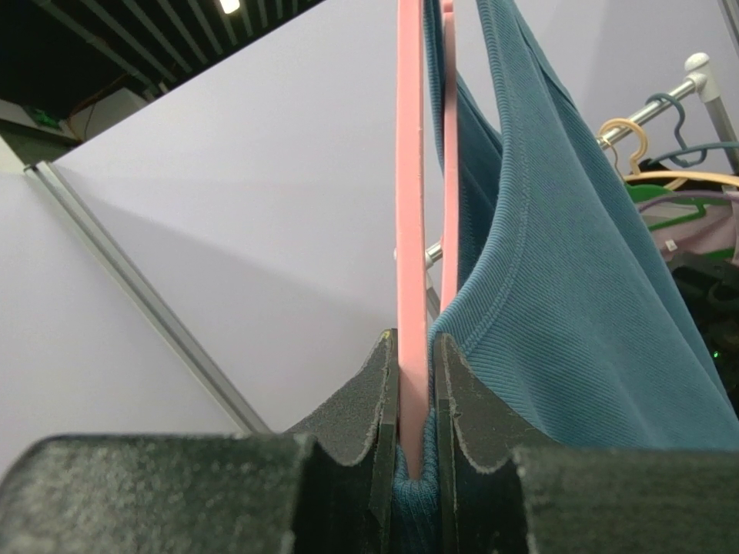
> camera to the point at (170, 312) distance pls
87.1cm
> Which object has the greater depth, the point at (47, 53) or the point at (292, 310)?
The point at (47, 53)
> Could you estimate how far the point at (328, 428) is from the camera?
7.9cm
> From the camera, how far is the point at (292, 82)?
84.6cm
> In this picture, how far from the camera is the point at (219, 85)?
83.4cm
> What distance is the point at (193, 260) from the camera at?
86.7cm
